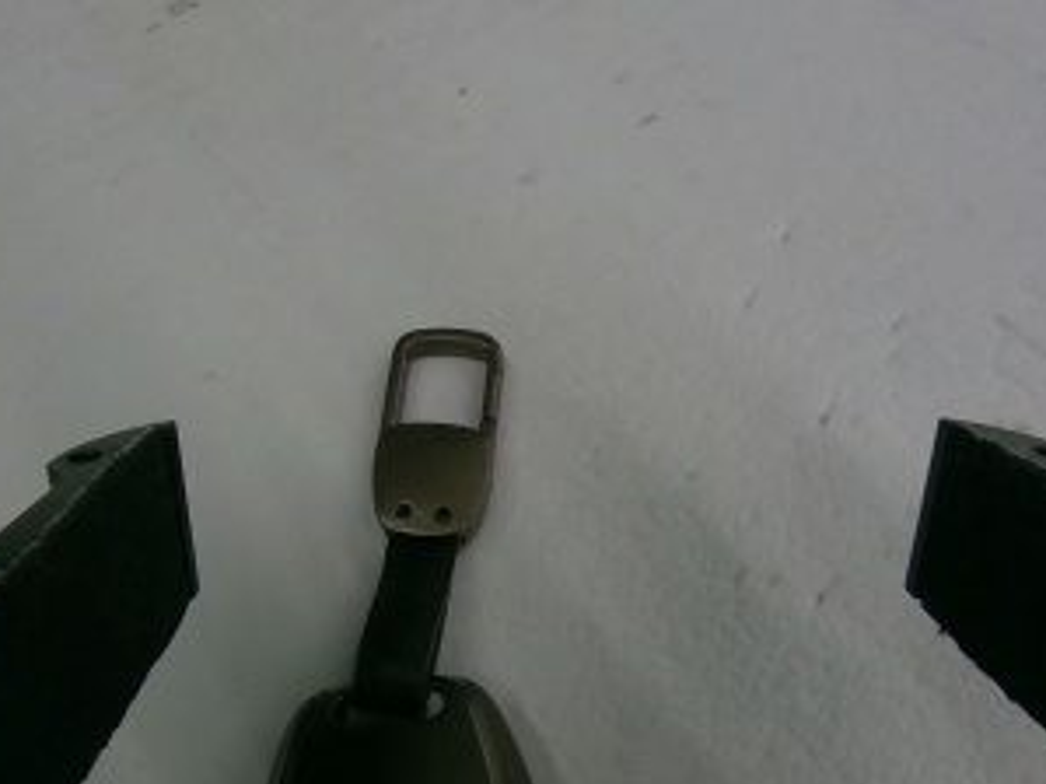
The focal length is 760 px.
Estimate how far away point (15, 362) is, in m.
0.153
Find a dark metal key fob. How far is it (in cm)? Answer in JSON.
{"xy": [400, 768], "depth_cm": 9.9}
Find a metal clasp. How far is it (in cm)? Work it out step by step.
Pixel: (435, 456)
Opposite edges: (382, 427), (493, 438)
Span in the image = sqrt((493 - 382)**2 + (438 - 427)**2) = 112 px
Actual span ~ 2.0 cm
Distance = focal length * actual span / span in the image = 760 * 2.0 / 112 = 13.6 cm
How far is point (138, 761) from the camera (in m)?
0.120
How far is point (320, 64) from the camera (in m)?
0.187
